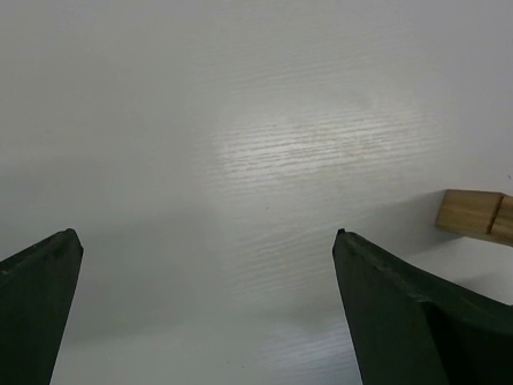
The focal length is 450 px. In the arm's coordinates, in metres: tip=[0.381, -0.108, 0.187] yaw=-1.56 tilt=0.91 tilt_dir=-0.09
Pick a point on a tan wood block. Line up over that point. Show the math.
Tan wood block: at (467, 212)
Going straight down, the gripper lands at: (184, 218)
Offset right in the image ≈ 0.198 m
Offset up in the image ≈ 0.002 m
Image right, in the arm's axes = (cos(yaw), sin(yaw)) = (cos(-1.56), sin(-1.56)) = (0.011, -1.000)
Image up, in the arm's axes = (-sin(yaw), cos(yaw)) = (1.000, 0.011)
Move = offset right · image right + offset up · image up = 0.198 · (0.011, -1.000) + 0.002 · (1.000, 0.011) = (0.004, -0.198) m
New position = tip + move = (0.381, -0.108) + (0.004, -0.198) = (0.385, -0.306) m
Length of the move = √(0.004² + (-0.198)²) = 0.198 m
Already lined up (within 0.02 m)? 0.198 ≥ 0.02, so no
